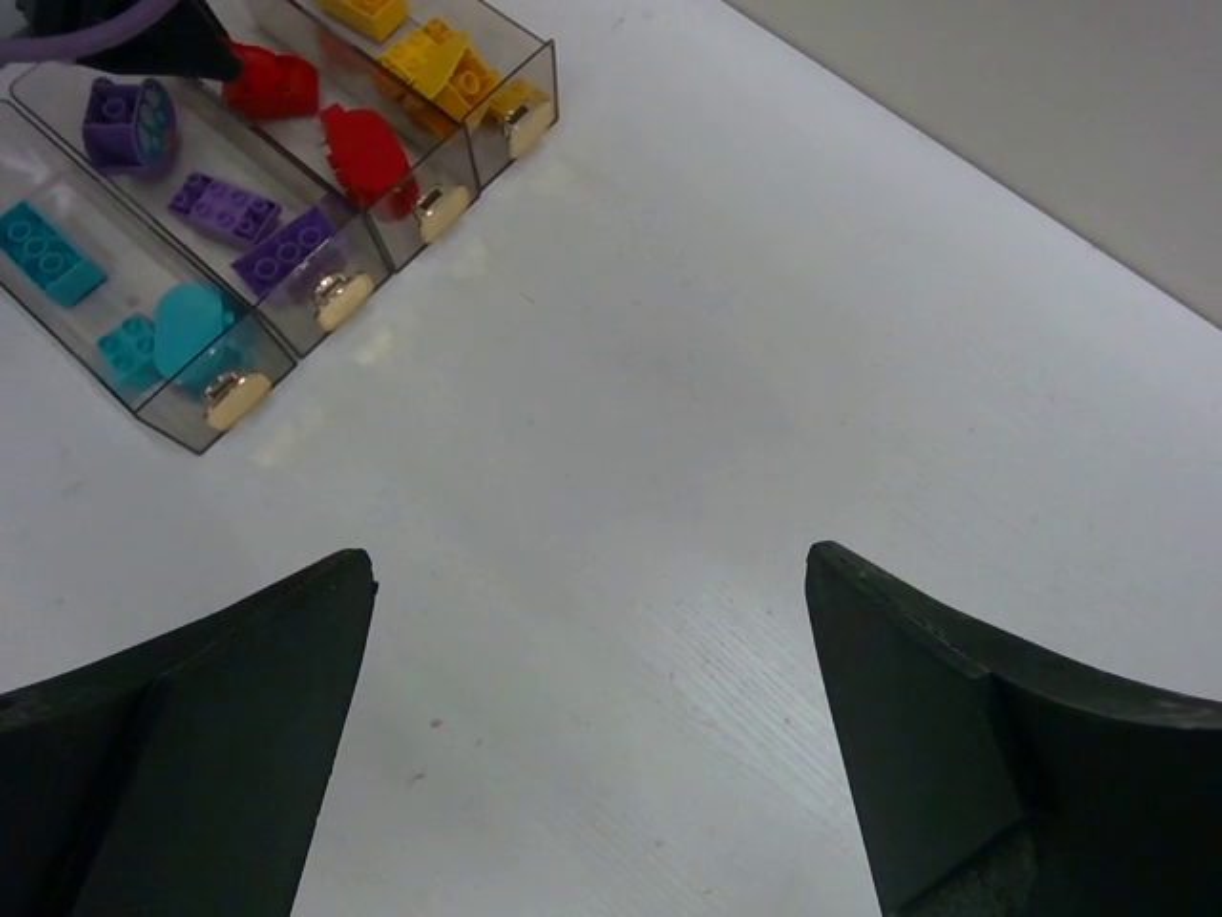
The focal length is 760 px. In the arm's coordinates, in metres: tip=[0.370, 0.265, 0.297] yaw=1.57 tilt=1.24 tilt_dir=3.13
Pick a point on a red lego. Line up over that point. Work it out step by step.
Red lego: at (367, 157)
Where the gripper would land: (594, 681)
Gap right in the picture ≈ -0.139 m
Gap up in the picture ≈ 0.304 m
Picture right, in the arm's axes = (cos(yaw), sin(yaw)) = (cos(1.57), sin(1.57)) = (0.001, 1.000)
Picture up, in the arm's axes = (-sin(yaw), cos(yaw)) = (-1.000, 0.001)
Move = gap right × picture right + gap up × picture up = -0.139 × (0.001, 1.000) + 0.304 × (-1.000, 0.001) = (-0.304, -0.139) m
Goal = tip + move = (0.370, 0.265) + (-0.304, -0.139) = (0.066, 0.126) m
Length of the move = √((-0.304)² + (-0.139)²) = 0.334 m
Lined up to begin with (within 0.02 m)? 0.334 ≥ 0.02, so no
